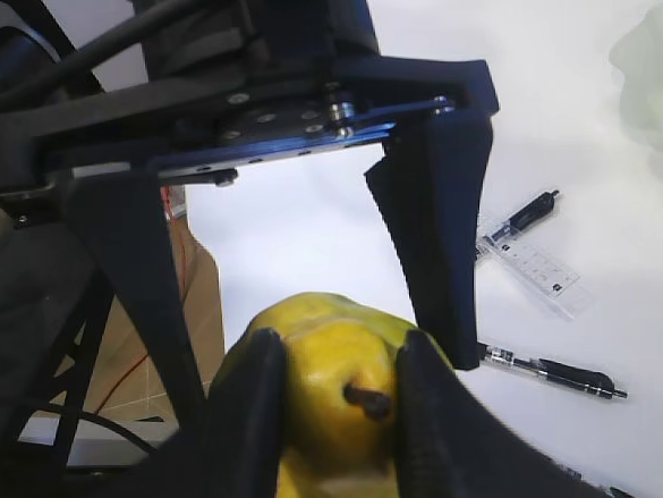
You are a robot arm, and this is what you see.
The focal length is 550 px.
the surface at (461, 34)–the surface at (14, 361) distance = 539 millimeters
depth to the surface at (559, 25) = 578 millimeters
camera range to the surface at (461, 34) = 596 millimeters
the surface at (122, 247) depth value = 140 millimeters
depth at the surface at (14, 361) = 490 millimeters
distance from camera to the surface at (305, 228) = 500 millimeters
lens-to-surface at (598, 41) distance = 556 millimeters
